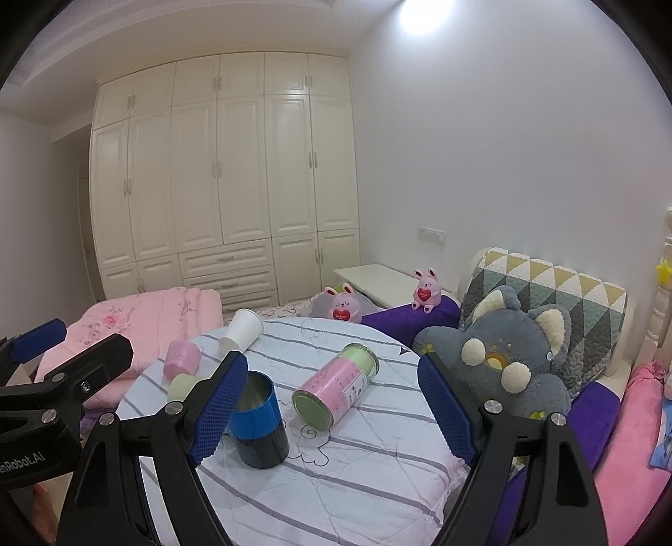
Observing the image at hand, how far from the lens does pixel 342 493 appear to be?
207 mm

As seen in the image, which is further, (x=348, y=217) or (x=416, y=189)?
(x=348, y=217)

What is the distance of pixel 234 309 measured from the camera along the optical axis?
2060mm

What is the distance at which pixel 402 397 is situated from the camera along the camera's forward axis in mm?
347

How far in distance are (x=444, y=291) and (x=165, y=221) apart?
2.01m

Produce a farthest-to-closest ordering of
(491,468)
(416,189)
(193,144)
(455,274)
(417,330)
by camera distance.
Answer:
(193,144) → (416,189) → (455,274) → (417,330) → (491,468)

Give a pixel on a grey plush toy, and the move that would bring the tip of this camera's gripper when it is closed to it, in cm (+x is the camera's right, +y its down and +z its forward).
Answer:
(508,357), offset (51.7, 16.6, 47.7)

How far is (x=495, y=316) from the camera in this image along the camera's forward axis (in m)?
0.71

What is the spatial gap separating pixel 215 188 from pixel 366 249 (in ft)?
4.41

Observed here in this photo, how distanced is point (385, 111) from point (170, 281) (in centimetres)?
208.6

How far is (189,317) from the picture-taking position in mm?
1135

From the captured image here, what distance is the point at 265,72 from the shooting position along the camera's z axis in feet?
5.15

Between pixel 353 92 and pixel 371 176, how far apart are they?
87.3 cm

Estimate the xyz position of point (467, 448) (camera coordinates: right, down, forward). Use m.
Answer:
(0.042, 0.049, 0.060)

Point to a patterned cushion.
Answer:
(559, 299)

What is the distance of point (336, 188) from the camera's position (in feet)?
6.86

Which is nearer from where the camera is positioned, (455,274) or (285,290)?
(455,274)

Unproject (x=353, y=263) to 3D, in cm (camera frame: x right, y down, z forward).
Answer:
(20.0, -22.2, 234.0)

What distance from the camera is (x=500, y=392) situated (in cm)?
58.8
